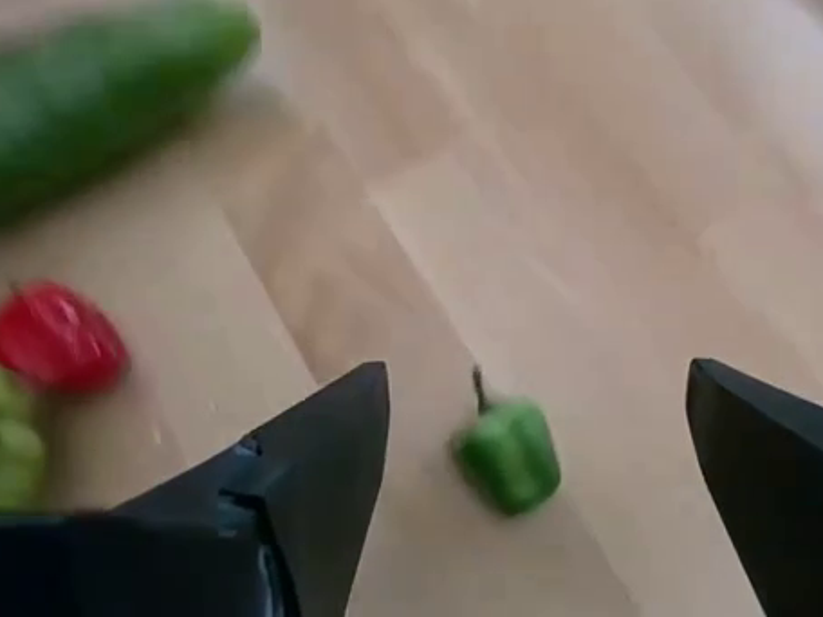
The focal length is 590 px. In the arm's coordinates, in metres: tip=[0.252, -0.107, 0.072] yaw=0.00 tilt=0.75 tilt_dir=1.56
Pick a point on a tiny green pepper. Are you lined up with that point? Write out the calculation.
Tiny green pepper: at (508, 455)
Going straight down, the gripper lands at: (509, 447)
Gap right in the image ≈ 0.000 m
Gap up in the image ≈ -0.002 m
Image right, in the arm's axes = (cos(yaw), sin(yaw)) = (cos(0.00), sin(0.00)) = (1.000, 0.000)
Image up, in the arm's axes = (-sin(yaw), cos(yaw)) = (0.000, 1.000)
Move = gap right · image right + gap up · image up = 0.000 · (1.000, 0.000) + (-0.002) · (0.000, 1.000) = (0.000, -0.002) m
Goal = tip + move = (0.252, -0.107) + (0.000, -0.002) = (0.252, -0.109) m
Length of the move = √(0.000² + (-0.002)²) = 0.002 m
Lined up (within 0.02 m)? 0.002 < 0.02, so yes
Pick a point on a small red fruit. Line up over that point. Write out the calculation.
Small red fruit: at (56, 336)
Going straight down, the gripper lands at: (509, 447)
Gap right in the image ≈ -0.137 m
Gap up in the image ≈ 0.031 m
Image right, in the arm's axes = (cos(yaw), sin(yaw)) = (cos(0.00), sin(0.00)) = (1.000, 0.000)
Image up, in the arm's axes = (-sin(yaw), cos(yaw)) = (0.000, 1.000)
Move = gap right · image right + gap up · image up = -0.137 · (1.000, 0.000) + 0.031 · (0.000, 1.000) = (-0.137, 0.031) m
Goal = tip + move = (0.252, -0.107) + (-0.137, 0.031) = (0.115, -0.076) m
Length of the move = √((-0.137)² + 0.031²) = 0.140 m
Lined up before the move (within 0.02 m)? 0.140 ≥ 0.02, so no
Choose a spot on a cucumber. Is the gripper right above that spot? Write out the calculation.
Cucumber: at (64, 101)
Going straight down, the gripper lands at: (509, 447)
Gap right in the image ≈ -0.145 m
Gap up in the image ≈ 0.106 m
Image right, in the arm's axes = (cos(yaw), sin(yaw)) = (cos(0.00), sin(0.00)) = (1.000, 0.000)
Image up, in the arm's axes = (-sin(yaw), cos(yaw)) = (0.000, 1.000)
Move = gap right · image right + gap up · image up = -0.145 · (1.000, 0.000) + 0.106 · (0.000, 1.000) = (-0.145, 0.106) m
Goal = tip + move = (0.252, -0.107) + (-0.145, 0.106) = (0.107, -0.001) m
Length of the move = √((-0.145)² + 0.106²) = 0.180 m
Lined up (within 0.02 m)? 0.180 ≥ 0.02, so no
